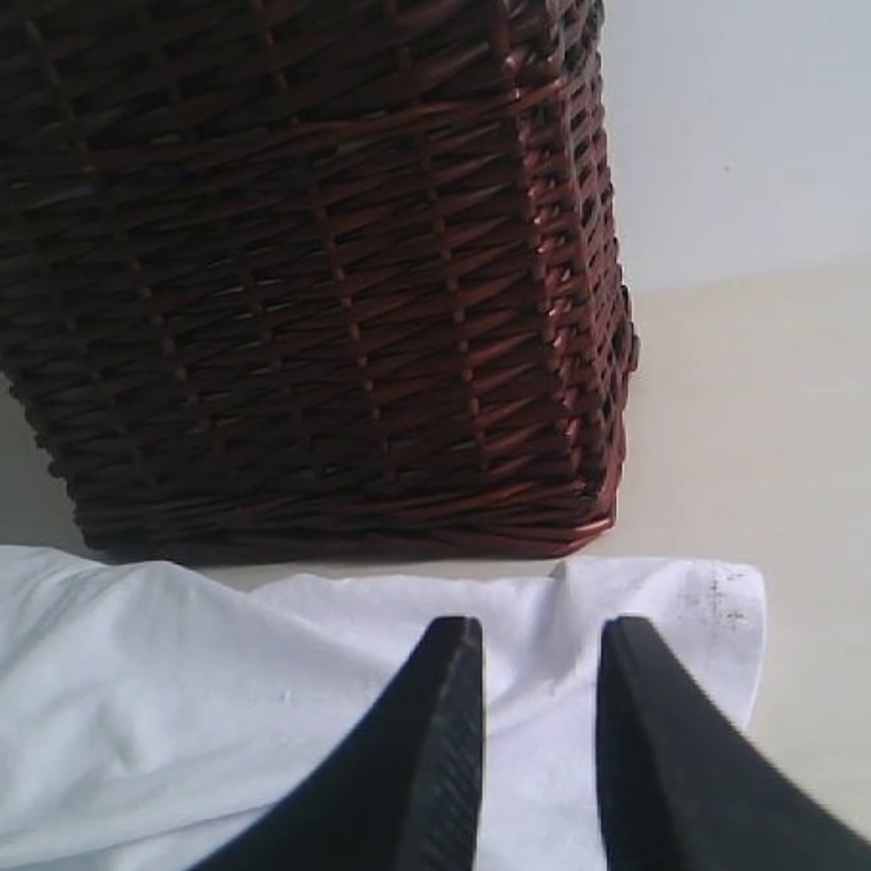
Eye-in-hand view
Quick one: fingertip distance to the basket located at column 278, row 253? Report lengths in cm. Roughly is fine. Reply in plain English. Distance from the fingertips to the basket located at column 278, row 253: 29 centimetres.
